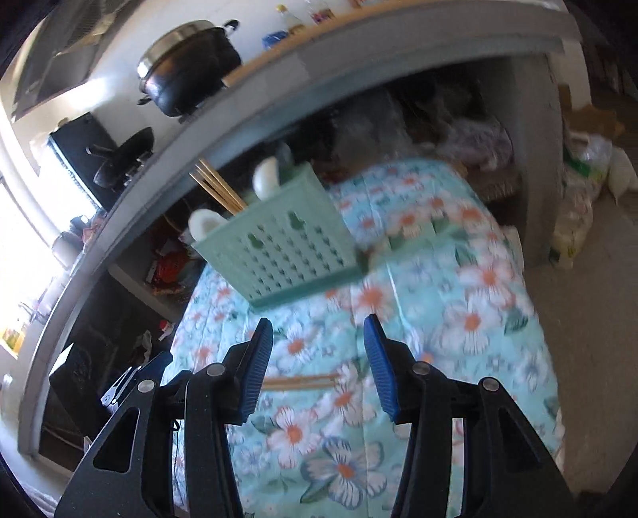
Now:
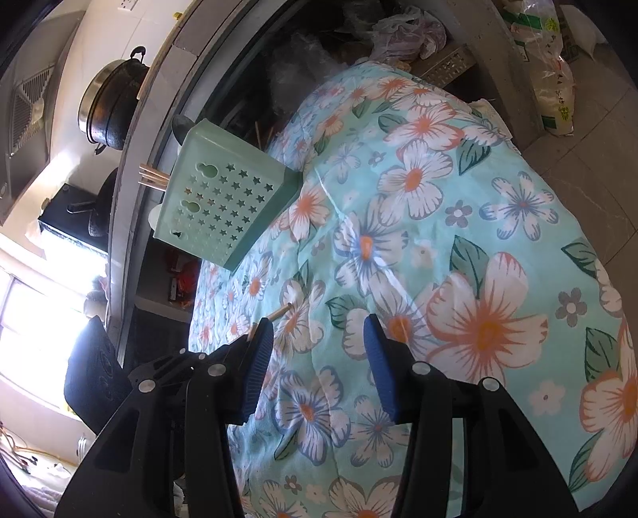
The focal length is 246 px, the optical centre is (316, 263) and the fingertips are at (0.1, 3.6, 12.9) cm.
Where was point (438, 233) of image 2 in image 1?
[478, 370]
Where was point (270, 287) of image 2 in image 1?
[320, 358]
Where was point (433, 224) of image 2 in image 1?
[477, 363]
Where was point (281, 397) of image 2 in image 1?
[319, 455]
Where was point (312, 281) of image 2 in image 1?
[368, 369]
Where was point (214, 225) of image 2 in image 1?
[266, 267]
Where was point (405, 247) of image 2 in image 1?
[454, 372]
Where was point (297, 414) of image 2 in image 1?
[332, 470]
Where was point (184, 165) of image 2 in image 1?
[272, 204]
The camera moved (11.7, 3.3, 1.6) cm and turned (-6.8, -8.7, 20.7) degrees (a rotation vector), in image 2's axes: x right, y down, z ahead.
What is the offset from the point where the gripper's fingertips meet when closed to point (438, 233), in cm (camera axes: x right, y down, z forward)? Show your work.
Same point in image 1: (478, 370)
Lens distortion: too large to triangulate
Depth by eye ≈ 13.2 cm
Right of the camera ≈ 7.2 cm
Down from the camera ≈ -1.8 cm
Offset = (right, down, depth) - fingertips = (7.2, -1.8, 13.2) - (0.1, 3.6, 12.9) = (7.1, -5.4, 0.3) cm
Between the fingers? no
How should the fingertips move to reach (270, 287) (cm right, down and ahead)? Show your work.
Same point in image 1: (320, 358)
Lens distortion: small
Corrected for the turn = (320, 358) rotated by (6.8, 8.7, -20.7) degrees = (384, 314)
Parallax in x = 384 - 270 = 114 px
Pixels from centre = 384 - 316 = 68 px
Depth = (focal length * move right - pixels from centre * move ahead) / parallax = (246 * 11.7 - 68 * 1.6) / 114 = (2878.2 - 108.8) / 114 = 2769.4 / 114 = 24.3 cm
Right of the camera = (x - centre x) * depth / focal length = (270 - 316) * 24.3 / 246 = -4.5 cm
Down from the camera = (y - centre y) * depth / focal length = (287 - 263) * 24.3 / 246 = 2.4 cm
Offset = (right, down, depth) - fingertips = (-4.5, 2.4, 24.3) - (0.1, 3.6, 12.9) = (-4.6, -1.2, 11.4) cm
Between the fingers? no
